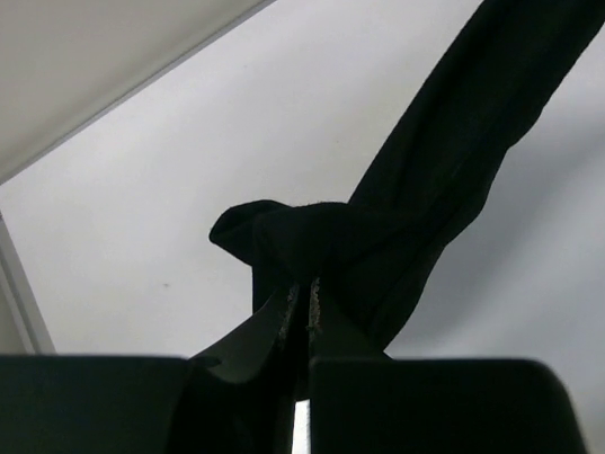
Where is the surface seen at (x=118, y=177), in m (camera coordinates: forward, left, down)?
(0.607, 0.247, -0.067)

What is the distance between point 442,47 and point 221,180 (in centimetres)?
33.8

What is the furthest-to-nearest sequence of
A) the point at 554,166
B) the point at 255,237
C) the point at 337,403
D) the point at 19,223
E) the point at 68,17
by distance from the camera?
the point at 19,223 > the point at 68,17 > the point at 554,166 > the point at 255,237 > the point at 337,403

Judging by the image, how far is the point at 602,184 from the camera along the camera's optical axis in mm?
473

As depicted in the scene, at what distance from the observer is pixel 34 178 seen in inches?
24.98

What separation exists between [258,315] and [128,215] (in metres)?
0.528

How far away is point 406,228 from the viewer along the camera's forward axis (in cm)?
14.4

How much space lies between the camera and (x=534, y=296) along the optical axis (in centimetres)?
45.0

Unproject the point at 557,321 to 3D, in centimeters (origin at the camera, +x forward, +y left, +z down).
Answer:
(43.8, -26.1, 9.7)

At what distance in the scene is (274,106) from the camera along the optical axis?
1.950ft

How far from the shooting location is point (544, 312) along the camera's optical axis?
0.443m

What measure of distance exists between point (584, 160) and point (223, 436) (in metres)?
0.558

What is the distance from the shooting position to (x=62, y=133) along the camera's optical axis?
0.650m

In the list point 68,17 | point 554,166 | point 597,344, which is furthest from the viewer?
point 68,17

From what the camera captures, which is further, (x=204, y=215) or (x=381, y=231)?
(x=204, y=215)

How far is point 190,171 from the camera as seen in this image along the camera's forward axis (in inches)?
23.13

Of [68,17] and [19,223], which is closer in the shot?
[68,17]

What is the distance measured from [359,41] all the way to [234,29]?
0.188 metres

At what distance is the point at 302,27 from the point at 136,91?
10.10 inches

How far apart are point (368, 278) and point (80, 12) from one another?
55.1 centimetres

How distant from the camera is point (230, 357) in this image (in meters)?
0.079

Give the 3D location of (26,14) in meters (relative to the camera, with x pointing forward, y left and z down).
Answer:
(0.501, 0.306, -0.236)

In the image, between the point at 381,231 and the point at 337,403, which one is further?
the point at 381,231
